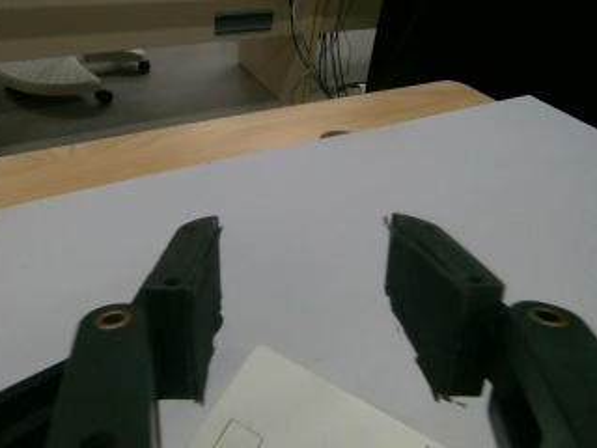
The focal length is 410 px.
Between the surface at <62, 189> and the strip at <306, 411>, the one that lies farther from the camera is the surface at <62, 189>.
In the real scene, the strip at <306, 411> and the surface at <226, 236> are separated by 12.9 cm, point to point.
Along the optical axis, the surface at <168, 144> is offset behind the surface at <226, 236> by 10.5 cm.
Seen from the camera, the surface at <329, 206> lies at a depth of 29.4 cm.
Checking the surface at <49, 288> against the surface at <178, 30>, the farther from the camera turns out to be the surface at <178, 30>.
The camera depth at the surface at <249, 105> is 176.8 cm.
